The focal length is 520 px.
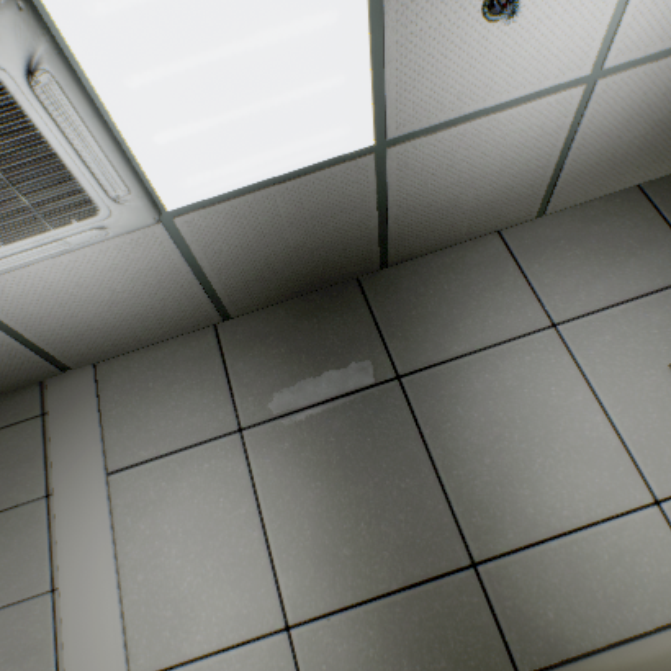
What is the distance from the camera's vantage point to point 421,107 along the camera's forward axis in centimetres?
221

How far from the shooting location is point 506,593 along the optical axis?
2.41 meters

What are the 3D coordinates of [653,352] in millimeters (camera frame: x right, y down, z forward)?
(1688, 92, 2833)

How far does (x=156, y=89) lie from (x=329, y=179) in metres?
0.87

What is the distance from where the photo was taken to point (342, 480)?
270 centimetres

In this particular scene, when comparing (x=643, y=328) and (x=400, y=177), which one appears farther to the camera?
(x=643, y=328)

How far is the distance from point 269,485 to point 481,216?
6.30ft

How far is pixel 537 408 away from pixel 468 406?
1.14 feet

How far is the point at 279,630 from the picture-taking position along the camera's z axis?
243 centimetres

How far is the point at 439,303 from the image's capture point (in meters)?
3.09

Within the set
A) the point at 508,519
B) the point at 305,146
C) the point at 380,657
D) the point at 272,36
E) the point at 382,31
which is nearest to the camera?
the point at 272,36

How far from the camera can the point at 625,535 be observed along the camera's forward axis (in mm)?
2463

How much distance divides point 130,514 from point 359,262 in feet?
6.13

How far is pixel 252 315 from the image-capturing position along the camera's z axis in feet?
10.4

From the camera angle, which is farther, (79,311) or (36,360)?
(36,360)

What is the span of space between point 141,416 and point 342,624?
60.7 inches

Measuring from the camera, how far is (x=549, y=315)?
9.81 ft

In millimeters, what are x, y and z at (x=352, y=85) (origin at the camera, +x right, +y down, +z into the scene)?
(63, -954, 2014)

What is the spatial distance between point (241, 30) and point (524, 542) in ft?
7.99

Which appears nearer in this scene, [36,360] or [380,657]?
[380,657]

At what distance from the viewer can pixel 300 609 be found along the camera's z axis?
2.46m

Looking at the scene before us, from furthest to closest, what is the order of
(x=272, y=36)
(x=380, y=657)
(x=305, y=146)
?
(x=380, y=657) → (x=305, y=146) → (x=272, y=36)

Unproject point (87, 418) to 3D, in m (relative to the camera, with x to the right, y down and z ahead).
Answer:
(-1.43, 0.47, 2.96)
